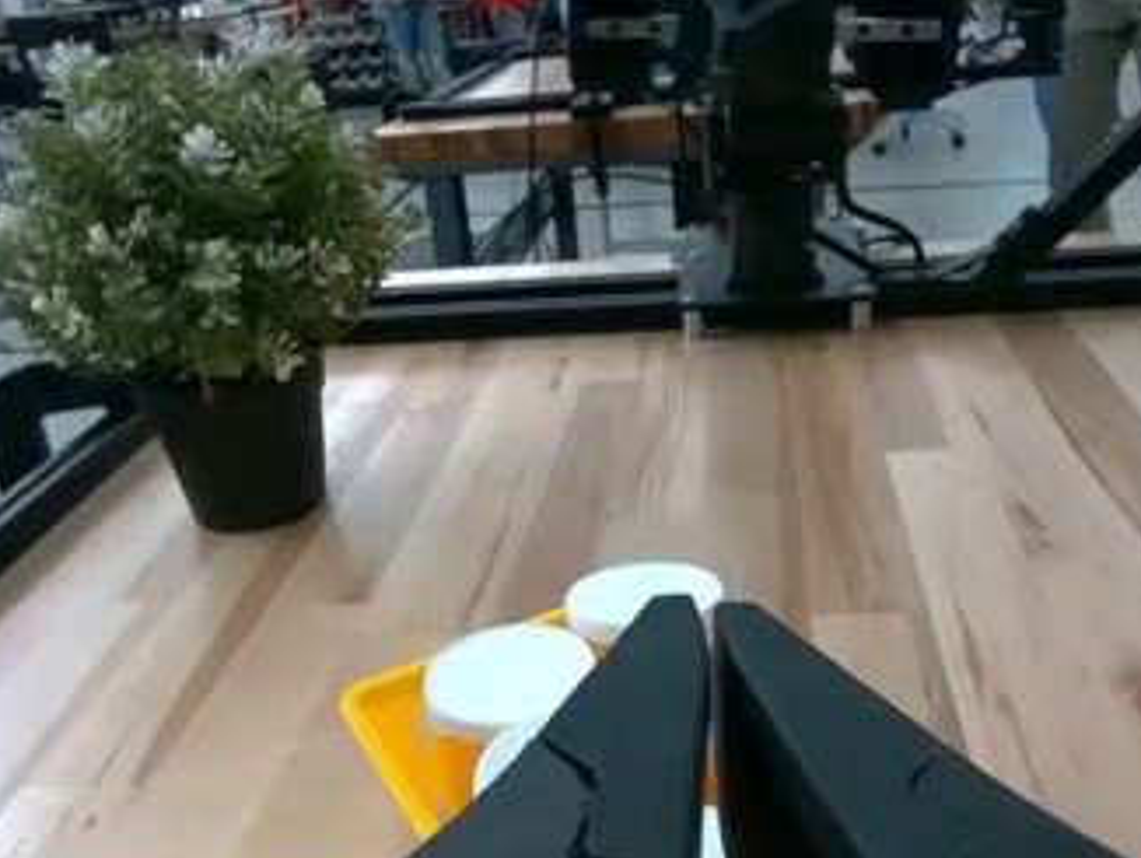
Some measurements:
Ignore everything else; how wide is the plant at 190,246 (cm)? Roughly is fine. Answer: 16 centimetres
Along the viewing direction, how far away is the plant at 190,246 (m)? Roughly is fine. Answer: 0.45 metres
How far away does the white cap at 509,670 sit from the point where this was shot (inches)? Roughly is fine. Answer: 12 inches
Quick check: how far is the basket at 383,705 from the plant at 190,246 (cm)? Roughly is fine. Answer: 23 centimetres
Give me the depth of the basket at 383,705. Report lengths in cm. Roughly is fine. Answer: 31 centimetres
